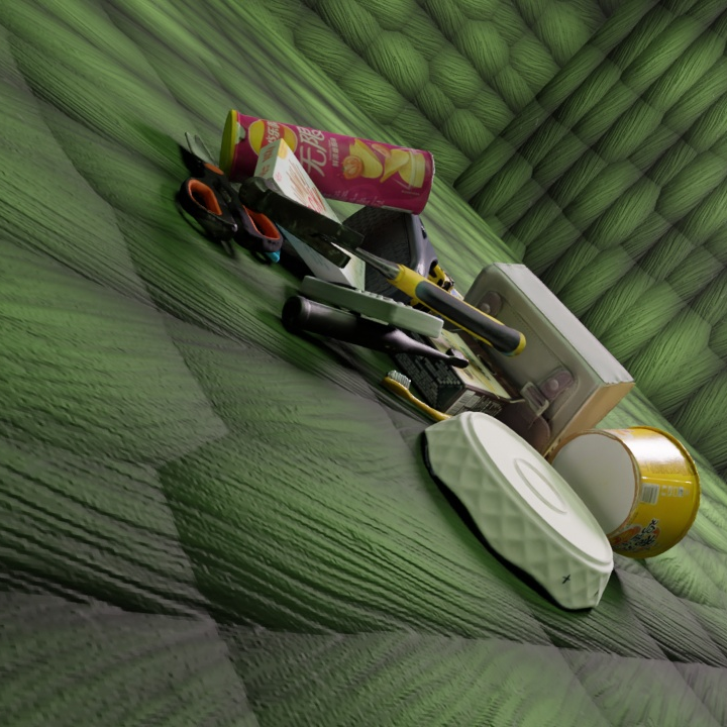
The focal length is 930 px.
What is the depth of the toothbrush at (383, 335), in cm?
80.7
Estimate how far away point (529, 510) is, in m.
0.769
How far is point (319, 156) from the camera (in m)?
0.916
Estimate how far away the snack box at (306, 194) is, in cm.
88.9
